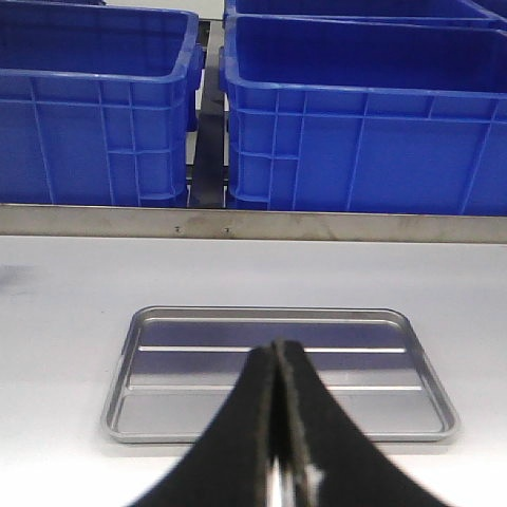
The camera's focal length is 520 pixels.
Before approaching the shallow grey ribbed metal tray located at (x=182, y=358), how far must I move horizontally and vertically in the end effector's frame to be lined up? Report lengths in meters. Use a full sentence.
The alignment correction needed for the shallow grey ribbed metal tray located at (x=182, y=358) in the tool frame is 0.071 meters to the left and 0.155 meters down.
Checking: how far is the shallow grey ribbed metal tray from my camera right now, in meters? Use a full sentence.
Seen from the camera, the shallow grey ribbed metal tray lies at a depth of 0.404 meters.
